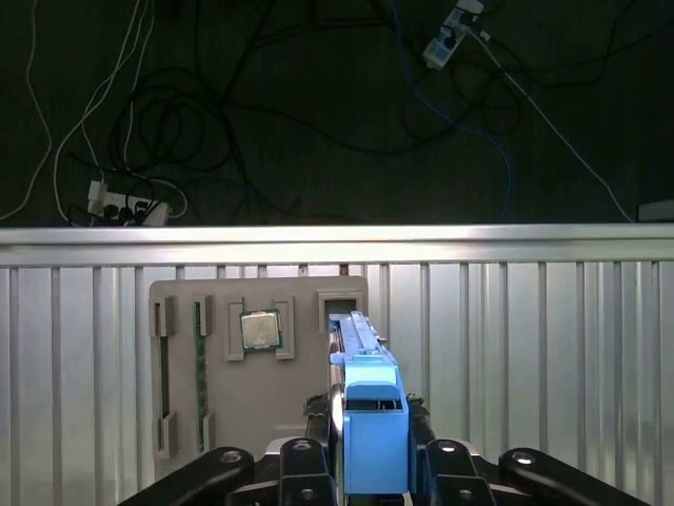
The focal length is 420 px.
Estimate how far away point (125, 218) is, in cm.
118.3
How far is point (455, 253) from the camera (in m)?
0.41
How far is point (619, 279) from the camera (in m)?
0.42
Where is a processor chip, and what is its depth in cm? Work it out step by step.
Pixel: (260, 326)
Opposite edges: (259, 311), (263, 349)
Apparent size = sqrt((263 - 259)^2 + (349 - 311)^2) = 38 px
Actual size ≈ 3.5 cm
Distance from the camera = focal length * actual size / apparent size = 420 * 3.5 / 38 = 38.7 cm
